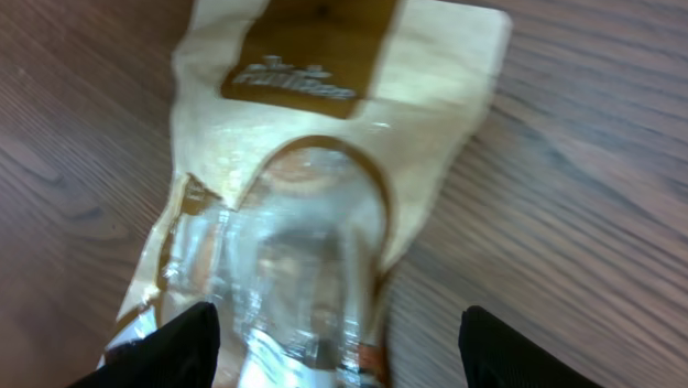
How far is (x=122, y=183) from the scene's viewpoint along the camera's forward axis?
218mm

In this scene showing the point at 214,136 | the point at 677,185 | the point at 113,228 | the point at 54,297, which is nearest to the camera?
the point at 677,185

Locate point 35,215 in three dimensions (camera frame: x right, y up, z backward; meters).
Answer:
(-0.214, -0.015, -0.245)

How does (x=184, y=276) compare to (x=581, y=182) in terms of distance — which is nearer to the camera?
(x=581, y=182)

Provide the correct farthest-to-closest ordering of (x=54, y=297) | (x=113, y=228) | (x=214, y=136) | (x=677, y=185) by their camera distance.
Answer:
(x=54, y=297) > (x=113, y=228) > (x=214, y=136) > (x=677, y=185)

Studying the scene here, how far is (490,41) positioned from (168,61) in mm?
170

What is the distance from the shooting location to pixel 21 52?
240 mm

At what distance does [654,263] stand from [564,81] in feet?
0.257

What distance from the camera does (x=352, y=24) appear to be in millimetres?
155

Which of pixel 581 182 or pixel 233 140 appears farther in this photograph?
pixel 233 140

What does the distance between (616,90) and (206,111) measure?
0.176 metres

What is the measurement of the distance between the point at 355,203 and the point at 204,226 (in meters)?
0.078

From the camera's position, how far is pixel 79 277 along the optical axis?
23.5cm

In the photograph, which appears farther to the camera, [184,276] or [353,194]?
[184,276]

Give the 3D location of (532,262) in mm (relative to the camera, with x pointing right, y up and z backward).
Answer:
(79, -29, -149)

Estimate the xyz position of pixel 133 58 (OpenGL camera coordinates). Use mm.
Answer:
(-125, 80, -209)

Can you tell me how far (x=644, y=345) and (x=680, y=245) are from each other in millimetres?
41

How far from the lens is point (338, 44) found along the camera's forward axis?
15.3 centimetres

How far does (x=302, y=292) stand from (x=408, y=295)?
5.0 centimetres

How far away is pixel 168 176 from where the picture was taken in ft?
0.676

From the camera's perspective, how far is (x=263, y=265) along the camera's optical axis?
160 millimetres

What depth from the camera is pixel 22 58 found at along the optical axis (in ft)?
0.788

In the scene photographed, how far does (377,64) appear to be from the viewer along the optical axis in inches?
5.84
